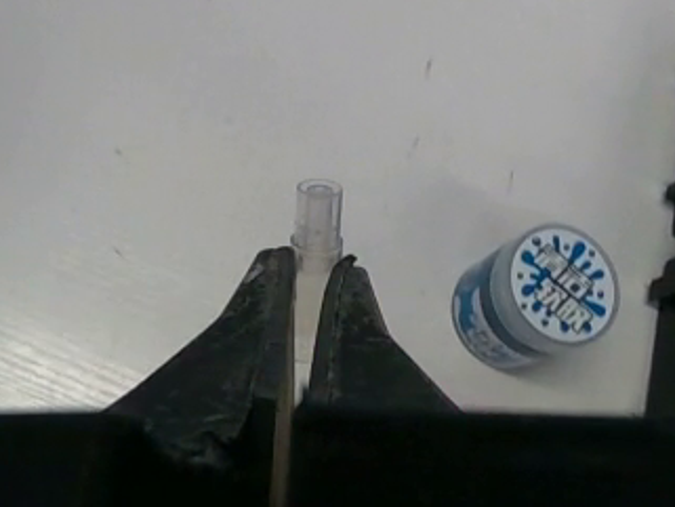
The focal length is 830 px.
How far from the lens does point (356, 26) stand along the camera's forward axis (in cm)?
50.6

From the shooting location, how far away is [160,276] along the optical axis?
434mm

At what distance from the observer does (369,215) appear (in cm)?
47.2

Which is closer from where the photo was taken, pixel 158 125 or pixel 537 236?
pixel 537 236

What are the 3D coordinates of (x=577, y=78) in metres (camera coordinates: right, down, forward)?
(0.159, -0.116, 0.537)

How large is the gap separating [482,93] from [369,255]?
135 millimetres

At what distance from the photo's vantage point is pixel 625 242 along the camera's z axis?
20.09 inches

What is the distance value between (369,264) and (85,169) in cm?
16.2

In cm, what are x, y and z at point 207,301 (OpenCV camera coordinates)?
(-6.8, 2.5, 43.7)

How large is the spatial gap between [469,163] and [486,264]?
0.086 meters

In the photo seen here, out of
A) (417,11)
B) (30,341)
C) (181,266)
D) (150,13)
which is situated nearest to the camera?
(30,341)

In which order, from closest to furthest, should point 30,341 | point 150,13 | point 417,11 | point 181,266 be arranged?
1. point 30,341
2. point 181,266
3. point 150,13
4. point 417,11

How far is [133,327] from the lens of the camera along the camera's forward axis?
0.424 metres

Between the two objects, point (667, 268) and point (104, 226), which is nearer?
point (104, 226)

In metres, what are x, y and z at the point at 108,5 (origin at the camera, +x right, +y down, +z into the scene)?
(-0.132, -0.143, 0.468)

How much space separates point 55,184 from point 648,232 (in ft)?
1.163

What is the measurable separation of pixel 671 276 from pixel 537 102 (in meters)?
0.136

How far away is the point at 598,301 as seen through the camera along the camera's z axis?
415 millimetres

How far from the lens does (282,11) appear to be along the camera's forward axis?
496 mm

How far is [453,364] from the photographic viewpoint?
461 mm

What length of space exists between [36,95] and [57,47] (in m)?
0.032

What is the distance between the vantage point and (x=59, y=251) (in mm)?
425

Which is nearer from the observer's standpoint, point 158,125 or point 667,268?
point 158,125
